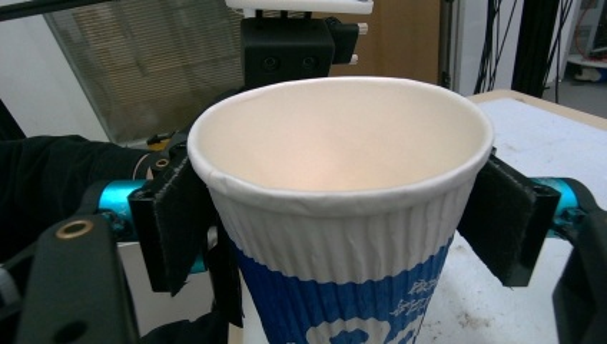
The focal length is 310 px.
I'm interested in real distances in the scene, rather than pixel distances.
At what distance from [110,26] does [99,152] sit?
5.527 feet

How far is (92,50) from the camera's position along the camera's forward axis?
163.4 cm

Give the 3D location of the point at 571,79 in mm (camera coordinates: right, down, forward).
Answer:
(1852, -639, 2119)

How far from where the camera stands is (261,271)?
0.07 meters

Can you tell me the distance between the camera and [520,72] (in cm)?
124.6

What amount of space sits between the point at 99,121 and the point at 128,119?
164 millimetres

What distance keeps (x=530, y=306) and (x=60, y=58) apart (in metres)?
2.17

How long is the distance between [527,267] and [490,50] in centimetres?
131.4

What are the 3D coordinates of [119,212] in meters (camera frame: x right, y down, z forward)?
(-0.046, 0.010, 0.078)

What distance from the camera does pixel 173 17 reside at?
1.61 m

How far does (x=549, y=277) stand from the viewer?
0.822 ft

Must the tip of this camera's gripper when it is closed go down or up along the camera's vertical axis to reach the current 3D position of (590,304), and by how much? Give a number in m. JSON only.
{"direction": "down", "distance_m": 0.018}

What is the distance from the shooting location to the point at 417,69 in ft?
5.94

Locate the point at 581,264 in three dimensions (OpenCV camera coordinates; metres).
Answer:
(0.059, 0.019, 0.065)

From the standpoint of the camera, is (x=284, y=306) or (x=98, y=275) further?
(x=284, y=306)

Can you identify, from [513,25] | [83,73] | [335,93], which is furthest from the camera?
[83,73]

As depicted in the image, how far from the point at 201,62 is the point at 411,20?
1180mm

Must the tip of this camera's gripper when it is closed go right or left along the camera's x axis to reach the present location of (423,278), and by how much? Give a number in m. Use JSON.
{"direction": "right", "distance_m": 0.019}

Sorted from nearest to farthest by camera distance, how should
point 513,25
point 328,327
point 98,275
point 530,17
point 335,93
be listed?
point 98,275 → point 328,327 → point 335,93 → point 530,17 → point 513,25

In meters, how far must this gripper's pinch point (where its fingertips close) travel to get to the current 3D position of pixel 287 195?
0.06

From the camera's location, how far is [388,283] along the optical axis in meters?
0.07

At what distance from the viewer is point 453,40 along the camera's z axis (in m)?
1.76

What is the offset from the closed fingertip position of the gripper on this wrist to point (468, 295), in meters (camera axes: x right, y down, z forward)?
(0.126, 0.091, 0.137)

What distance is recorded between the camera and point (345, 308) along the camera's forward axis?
0.07 meters

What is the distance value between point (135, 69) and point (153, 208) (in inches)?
77.07

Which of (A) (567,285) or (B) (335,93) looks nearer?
(A) (567,285)

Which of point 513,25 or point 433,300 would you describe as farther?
point 513,25
